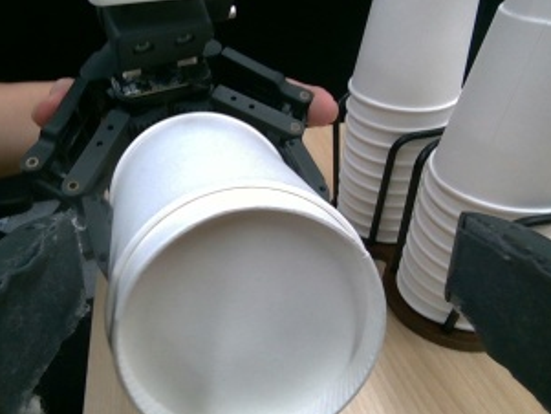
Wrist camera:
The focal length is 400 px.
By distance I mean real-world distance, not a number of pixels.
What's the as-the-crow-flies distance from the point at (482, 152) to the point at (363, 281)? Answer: Roughly 0.181 m in a straight line.
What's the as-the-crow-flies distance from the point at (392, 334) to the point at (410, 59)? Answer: Roughly 0.208 m in a straight line.
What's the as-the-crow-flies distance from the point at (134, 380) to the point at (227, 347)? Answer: Roughly 0.023 m in a straight line.
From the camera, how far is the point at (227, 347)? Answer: Its depth is about 0.095 m.
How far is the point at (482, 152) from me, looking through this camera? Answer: About 0.241 m.
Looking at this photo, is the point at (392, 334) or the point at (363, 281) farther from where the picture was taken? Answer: The point at (392, 334) is the more distant one.
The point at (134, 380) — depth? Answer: Close to 0.089 m.
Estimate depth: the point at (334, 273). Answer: Around 0.095 m.
